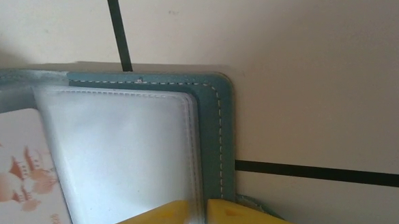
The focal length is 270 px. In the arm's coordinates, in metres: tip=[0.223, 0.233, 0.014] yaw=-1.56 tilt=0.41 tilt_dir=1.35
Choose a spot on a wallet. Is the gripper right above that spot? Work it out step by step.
Wallet: pixel (210, 133)
Where the gripper would land: (199, 213)
Gap right in the image ≈ 0.004 m
Gap up in the image ≈ 0.032 m
Image right, in the arm's axes = (cos(yaw), sin(yaw)) = (cos(-1.56), sin(-1.56)) = (0.011, -1.000)
Image up, in the arm's axes = (-sin(yaw), cos(yaw)) = (1.000, 0.011)
Move = gap right * image right + gap up * image up = 0.004 * (0.011, -1.000) + 0.032 * (1.000, 0.011) = (0.032, -0.004) m
Target = tip + move = (0.223, 0.233) + (0.032, -0.004) = (0.255, 0.229) m
Length of the move = sqrt(0.032^2 + (-0.004)^2) = 0.032 m
Lined up (within 0.02 m)? 0.032 >= 0.02, so no
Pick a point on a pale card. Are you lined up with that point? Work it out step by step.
Pale card: pixel (16, 180)
Where the gripper would land: (199, 213)
Gap right in the image ≈ -0.063 m
Gap up in the image ≈ 0.011 m
Image right, in the arm's axes = (cos(yaw), sin(yaw)) = (cos(-1.56), sin(-1.56)) = (0.011, -1.000)
Image up, in the arm's axes = (-sin(yaw), cos(yaw)) = (1.000, 0.011)
Move = gap right * image right + gap up * image up = -0.063 * (0.011, -1.000) + 0.011 * (1.000, 0.011) = (0.010, 0.063) m
Target = tip + move = (0.223, 0.233) + (0.010, 0.063) = (0.233, 0.296) m
Length of the move = sqrt(0.010^2 + 0.063^2) = 0.064 m
Lined up (within 0.02 m)? 0.064 >= 0.02, so no
